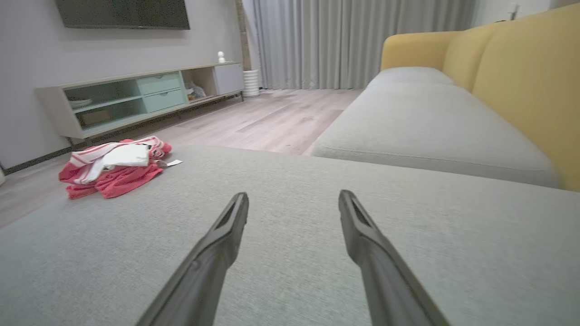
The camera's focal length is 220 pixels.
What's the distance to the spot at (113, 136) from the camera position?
approximately 201.0 centimetres
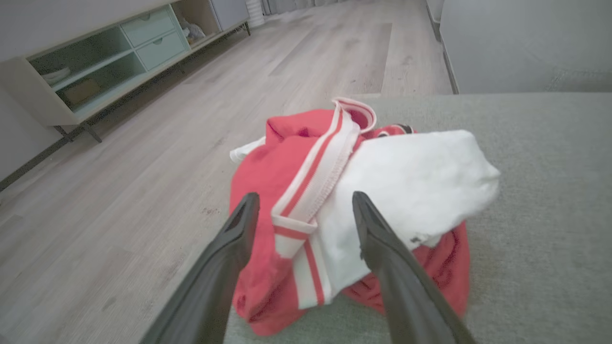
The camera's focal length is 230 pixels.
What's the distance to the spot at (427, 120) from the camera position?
approximately 24.2 centimetres
